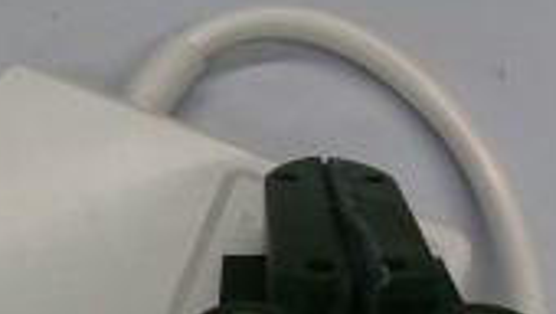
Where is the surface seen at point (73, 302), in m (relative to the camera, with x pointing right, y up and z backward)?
(-0.032, -0.023, -0.108)

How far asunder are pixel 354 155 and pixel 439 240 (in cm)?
4.7

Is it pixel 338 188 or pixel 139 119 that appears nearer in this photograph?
pixel 338 188

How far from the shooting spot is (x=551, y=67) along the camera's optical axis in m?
0.16

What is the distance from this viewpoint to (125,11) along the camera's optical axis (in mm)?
154

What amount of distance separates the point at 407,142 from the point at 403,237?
0.06 metres

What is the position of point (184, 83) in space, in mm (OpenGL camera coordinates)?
(-18, 14, -142)

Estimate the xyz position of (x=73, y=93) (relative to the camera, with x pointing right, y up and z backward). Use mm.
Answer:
(-34, 10, -119)

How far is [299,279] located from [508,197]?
0.07m

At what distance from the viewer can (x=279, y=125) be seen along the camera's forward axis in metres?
0.15

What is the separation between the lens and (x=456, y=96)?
0.15 m

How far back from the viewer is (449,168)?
0.15 meters

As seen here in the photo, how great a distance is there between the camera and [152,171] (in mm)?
116

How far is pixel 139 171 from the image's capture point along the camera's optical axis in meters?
0.12

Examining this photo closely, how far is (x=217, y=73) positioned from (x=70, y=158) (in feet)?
0.14

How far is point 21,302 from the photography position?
107 millimetres

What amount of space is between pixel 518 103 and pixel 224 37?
64 millimetres

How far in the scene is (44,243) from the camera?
0.362 ft

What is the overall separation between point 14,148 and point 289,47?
63mm
